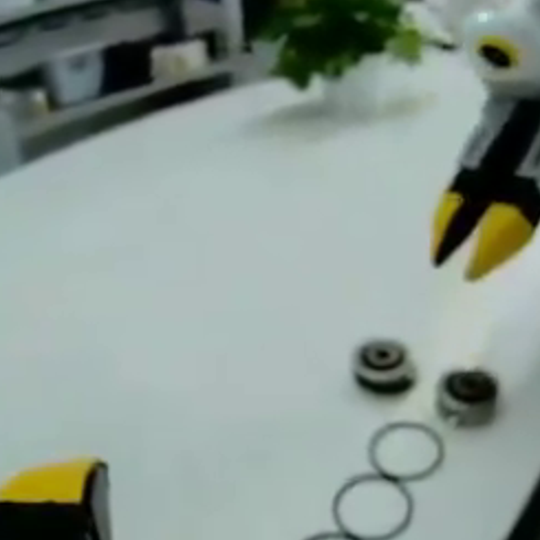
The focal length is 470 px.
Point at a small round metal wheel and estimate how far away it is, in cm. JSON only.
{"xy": [386, 371], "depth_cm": 30.4}
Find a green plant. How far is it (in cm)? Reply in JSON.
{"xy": [331, 25], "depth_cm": 83.2}
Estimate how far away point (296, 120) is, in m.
0.972
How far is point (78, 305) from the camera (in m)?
0.428
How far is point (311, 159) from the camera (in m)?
0.737
